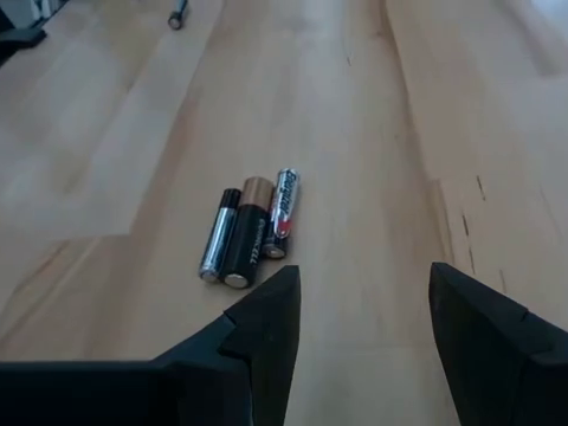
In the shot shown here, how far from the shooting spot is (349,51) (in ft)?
0.81

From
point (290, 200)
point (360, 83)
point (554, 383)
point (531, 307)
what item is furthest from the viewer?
point (360, 83)

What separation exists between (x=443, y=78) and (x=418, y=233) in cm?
10.8

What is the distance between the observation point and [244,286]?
0.15m

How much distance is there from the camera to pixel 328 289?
142 mm

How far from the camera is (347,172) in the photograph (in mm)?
178

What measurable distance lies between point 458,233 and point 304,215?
0.06 meters

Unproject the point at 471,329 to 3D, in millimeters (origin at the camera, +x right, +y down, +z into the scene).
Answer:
(38, 23, 74)

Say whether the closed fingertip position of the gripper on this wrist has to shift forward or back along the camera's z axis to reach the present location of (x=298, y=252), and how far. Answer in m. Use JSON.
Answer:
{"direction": "forward", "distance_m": 0.048}

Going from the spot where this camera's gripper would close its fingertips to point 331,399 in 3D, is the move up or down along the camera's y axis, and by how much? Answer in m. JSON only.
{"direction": "down", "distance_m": 0.038}

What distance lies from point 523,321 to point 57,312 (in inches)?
6.67

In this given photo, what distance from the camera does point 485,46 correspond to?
0.22 metres

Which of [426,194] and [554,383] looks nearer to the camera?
[554,383]

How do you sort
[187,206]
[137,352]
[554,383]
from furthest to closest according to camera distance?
1. [187,206]
2. [137,352]
3. [554,383]

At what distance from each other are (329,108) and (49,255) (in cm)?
15.7

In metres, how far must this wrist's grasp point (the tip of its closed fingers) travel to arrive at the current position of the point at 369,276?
0.04

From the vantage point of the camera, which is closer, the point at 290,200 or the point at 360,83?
the point at 290,200

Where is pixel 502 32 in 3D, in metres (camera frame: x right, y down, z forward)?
(0.133, -0.111, 0.223)

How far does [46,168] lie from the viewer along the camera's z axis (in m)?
0.24

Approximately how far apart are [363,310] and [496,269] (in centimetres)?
5.0

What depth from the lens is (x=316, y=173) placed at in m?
0.18

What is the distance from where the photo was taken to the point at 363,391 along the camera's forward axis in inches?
4.59

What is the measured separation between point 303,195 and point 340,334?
6.7 centimetres

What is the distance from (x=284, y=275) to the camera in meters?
0.10

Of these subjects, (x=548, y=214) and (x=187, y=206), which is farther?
(x=187, y=206)

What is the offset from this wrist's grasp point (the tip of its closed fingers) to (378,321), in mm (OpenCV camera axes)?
(11, 18, 22)

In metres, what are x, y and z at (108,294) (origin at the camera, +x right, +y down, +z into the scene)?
(-0.072, 0.033, 0.166)
